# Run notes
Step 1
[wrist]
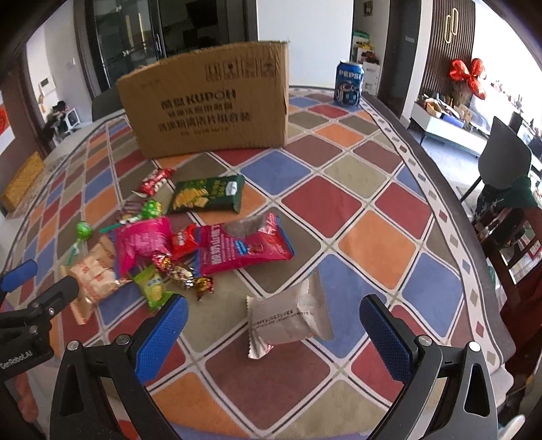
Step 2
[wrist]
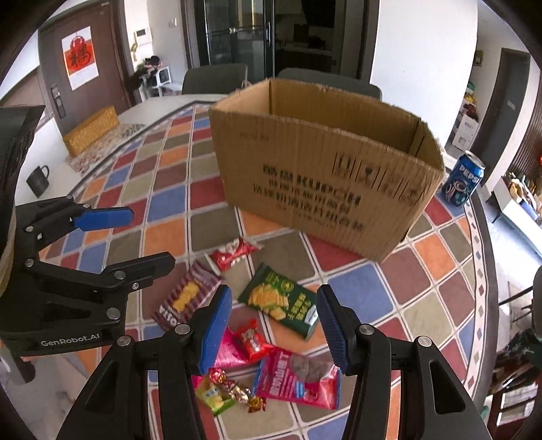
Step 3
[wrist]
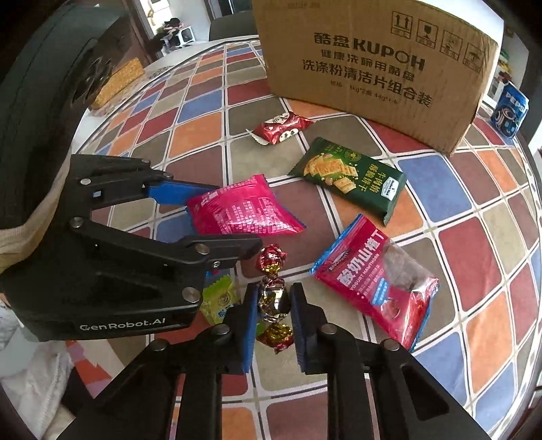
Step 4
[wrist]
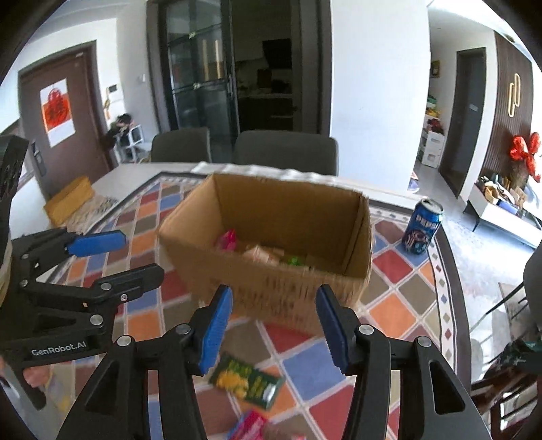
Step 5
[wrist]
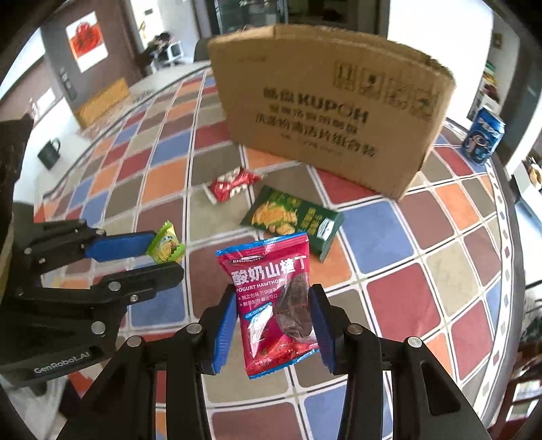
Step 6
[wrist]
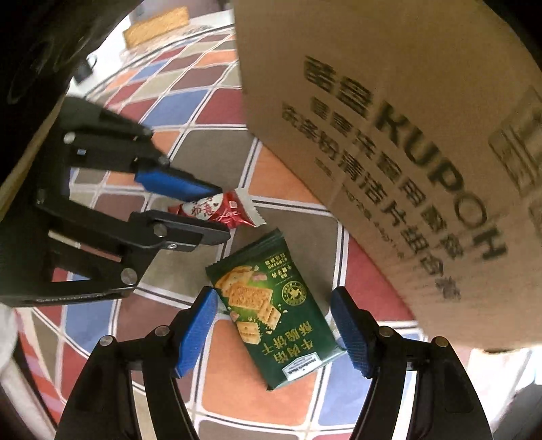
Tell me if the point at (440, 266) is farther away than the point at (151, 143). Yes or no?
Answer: No.
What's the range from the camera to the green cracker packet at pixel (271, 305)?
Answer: The green cracker packet at pixel (271, 305) sits about 12.1 cm away.
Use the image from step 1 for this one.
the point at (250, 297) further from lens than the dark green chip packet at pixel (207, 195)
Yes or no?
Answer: No.
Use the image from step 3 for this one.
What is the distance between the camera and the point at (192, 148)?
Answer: Its depth is about 20.5 cm.
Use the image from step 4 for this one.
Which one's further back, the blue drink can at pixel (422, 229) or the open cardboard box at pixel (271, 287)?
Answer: I think the blue drink can.
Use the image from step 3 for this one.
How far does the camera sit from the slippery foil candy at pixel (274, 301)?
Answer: About 10.5 cm from the camera.
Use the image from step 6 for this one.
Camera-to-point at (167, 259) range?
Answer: Around 14.0 cm.
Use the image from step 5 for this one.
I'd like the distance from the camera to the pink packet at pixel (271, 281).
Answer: Somewhere near 10.9 cm.
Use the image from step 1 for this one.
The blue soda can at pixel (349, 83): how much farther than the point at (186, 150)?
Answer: 6.6 cm.
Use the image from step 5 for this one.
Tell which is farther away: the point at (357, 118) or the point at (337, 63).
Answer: The point at (357, 118), I'd say.
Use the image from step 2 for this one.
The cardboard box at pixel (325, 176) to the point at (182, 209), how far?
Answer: The distance is about 22.3 cm.
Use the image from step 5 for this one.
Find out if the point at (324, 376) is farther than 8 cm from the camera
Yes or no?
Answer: Yes.
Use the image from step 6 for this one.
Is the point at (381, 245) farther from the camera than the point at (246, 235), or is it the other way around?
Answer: Farther: the point at (246, 235)
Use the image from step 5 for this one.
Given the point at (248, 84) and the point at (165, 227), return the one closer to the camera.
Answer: The nearer one is the point at (165, 227).
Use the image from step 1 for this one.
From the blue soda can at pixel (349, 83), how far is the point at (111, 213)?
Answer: Around 49.4 cm, point to point.
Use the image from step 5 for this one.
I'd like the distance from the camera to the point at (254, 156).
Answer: 25.1 cm or so.
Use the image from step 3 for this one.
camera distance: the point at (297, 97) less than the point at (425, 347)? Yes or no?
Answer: No.
